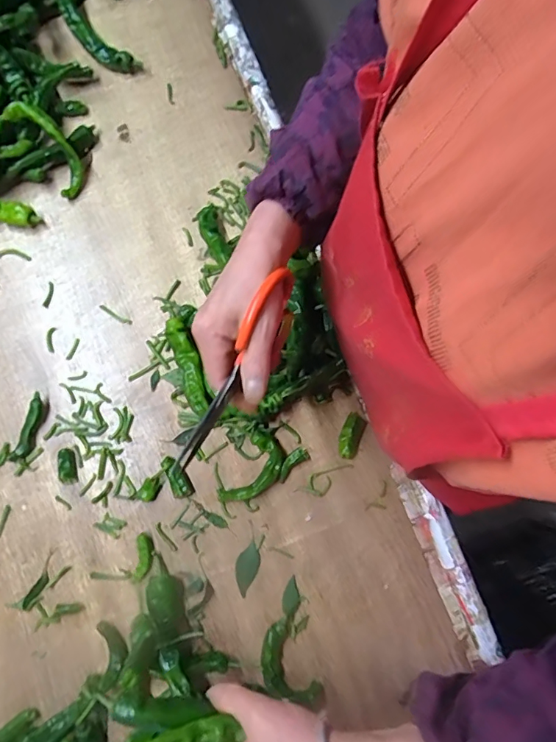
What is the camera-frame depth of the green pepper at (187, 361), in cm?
54.1
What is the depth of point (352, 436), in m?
0.53
